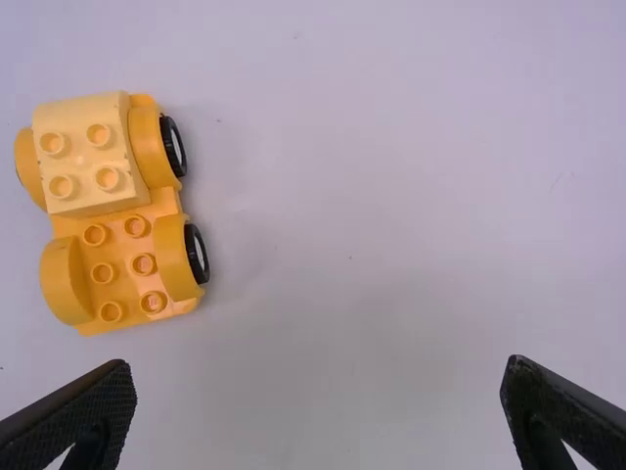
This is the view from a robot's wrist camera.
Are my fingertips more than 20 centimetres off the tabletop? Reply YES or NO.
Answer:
NO.
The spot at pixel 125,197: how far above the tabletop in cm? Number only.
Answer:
3.7
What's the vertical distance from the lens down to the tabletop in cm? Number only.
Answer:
18.4
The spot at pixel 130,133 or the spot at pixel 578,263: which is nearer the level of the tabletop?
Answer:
spot at pixel 578,263
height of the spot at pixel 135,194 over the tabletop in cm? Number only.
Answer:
3.7
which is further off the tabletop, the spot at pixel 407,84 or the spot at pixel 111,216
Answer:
spot at pixel 111,216
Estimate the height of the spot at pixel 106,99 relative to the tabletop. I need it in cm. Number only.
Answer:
3.4
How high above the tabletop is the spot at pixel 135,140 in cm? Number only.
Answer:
3.4
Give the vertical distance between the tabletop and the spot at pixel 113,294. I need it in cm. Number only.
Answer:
2.1
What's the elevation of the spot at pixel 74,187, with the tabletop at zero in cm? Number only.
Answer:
4.1
